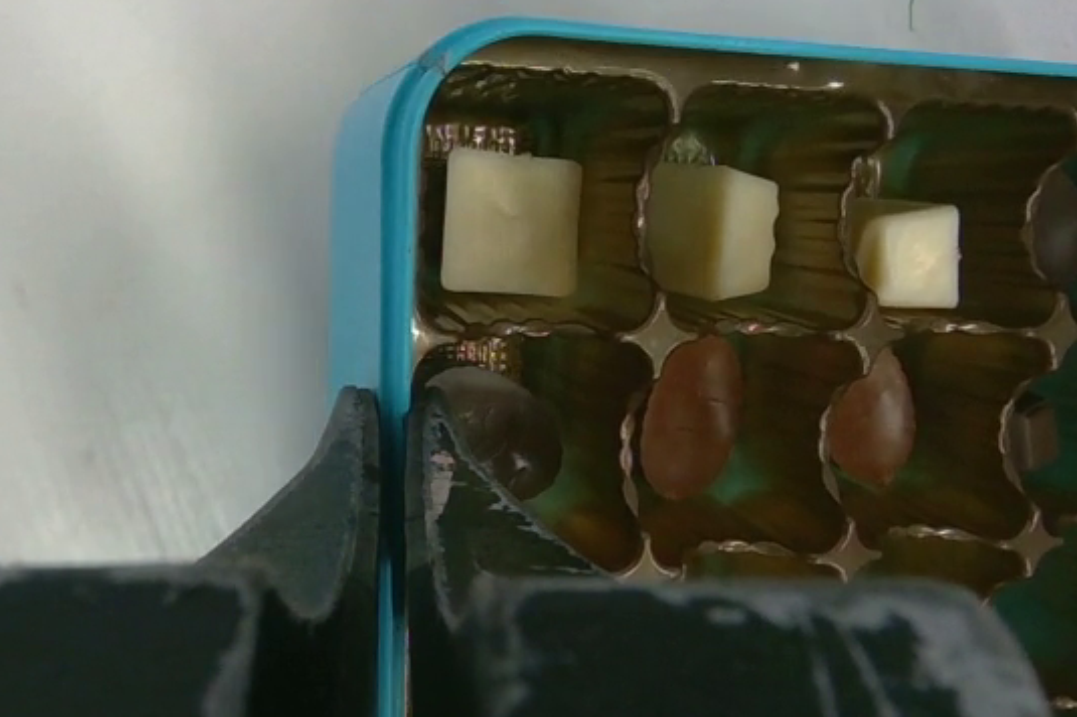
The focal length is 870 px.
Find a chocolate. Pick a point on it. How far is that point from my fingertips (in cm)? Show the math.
Where the fingertips would meet: pixel (398, 405), depth ≈ 14.9 cm
Chocolate: pixel (868, 419), depth ≈ 17.9 cm
Ahead = object depth - fingertip depth = 17.9 - 14.9 = 3.0 cm
Right of the fingertips ≈ 9.7 cm
Down from the fingertips ≈ 0.7 cm
Distance = √(ahead² + right² + down²) = √(3.0² + 9.7² + 0.7²) = 10.2 cm
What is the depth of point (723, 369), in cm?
17.3
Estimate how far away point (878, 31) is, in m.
0.25
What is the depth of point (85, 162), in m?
0.22
